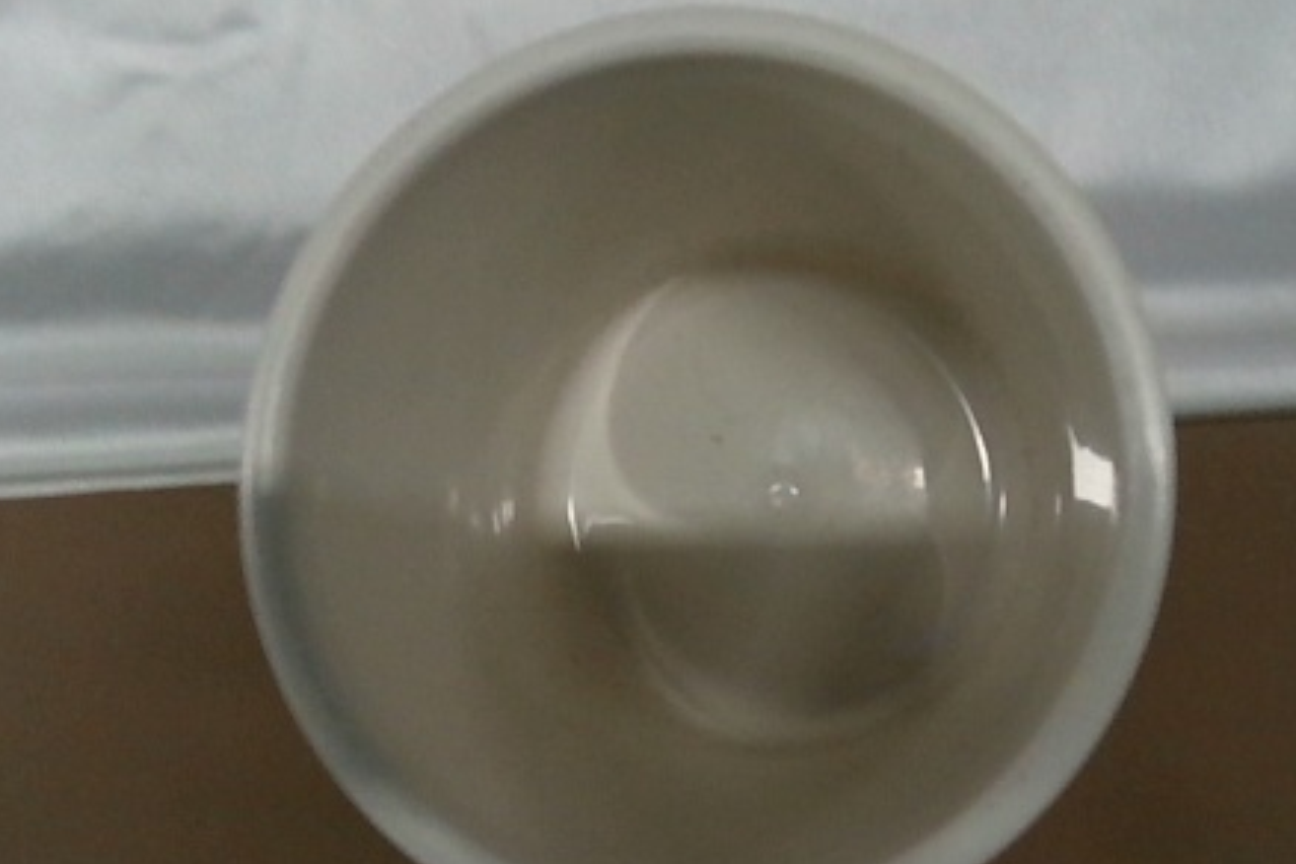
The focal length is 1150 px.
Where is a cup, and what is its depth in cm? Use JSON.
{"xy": [711, 466], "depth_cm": 19.3}
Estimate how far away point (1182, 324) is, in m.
0.244
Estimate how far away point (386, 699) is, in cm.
13.5
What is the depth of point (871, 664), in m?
0.190
